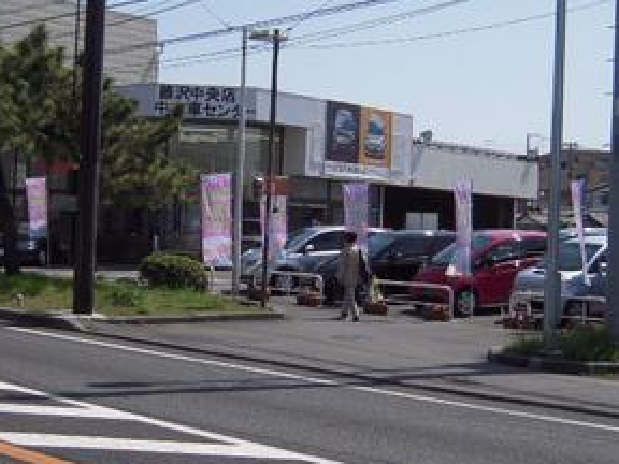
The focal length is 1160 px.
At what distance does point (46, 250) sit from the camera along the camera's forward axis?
123ft

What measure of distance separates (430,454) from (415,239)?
21.2 m

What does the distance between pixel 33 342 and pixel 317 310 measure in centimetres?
960

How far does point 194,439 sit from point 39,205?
67.1 ft

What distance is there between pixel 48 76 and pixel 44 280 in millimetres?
4344

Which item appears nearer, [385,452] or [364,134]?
[385,452]

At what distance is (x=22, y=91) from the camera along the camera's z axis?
24.2 meters

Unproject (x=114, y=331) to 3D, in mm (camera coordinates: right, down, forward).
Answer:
(-3265, 1678, 19381)

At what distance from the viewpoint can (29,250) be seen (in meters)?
38.3

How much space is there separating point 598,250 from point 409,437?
1675 cm

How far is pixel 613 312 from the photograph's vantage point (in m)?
16.6

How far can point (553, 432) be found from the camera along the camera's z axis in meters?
10.6

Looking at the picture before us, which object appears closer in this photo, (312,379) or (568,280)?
(312,379)

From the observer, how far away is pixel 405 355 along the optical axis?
17.2 m

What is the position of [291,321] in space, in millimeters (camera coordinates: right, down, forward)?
(-354, 1713, 22238)

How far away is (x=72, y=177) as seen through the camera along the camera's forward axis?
45.1 meters

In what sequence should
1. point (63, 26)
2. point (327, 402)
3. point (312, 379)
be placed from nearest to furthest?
point (327, 402), point (312, 379), point (63, 26)

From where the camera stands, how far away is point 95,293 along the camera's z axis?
22320mm

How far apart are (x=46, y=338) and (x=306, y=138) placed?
88.9 feet

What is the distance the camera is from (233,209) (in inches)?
991

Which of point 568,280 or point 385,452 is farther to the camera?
point 568,280

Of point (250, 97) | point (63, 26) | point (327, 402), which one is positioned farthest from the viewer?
point (63, 26)

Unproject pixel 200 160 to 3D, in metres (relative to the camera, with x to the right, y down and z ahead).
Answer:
(-4.05, -2.68, 43.19)
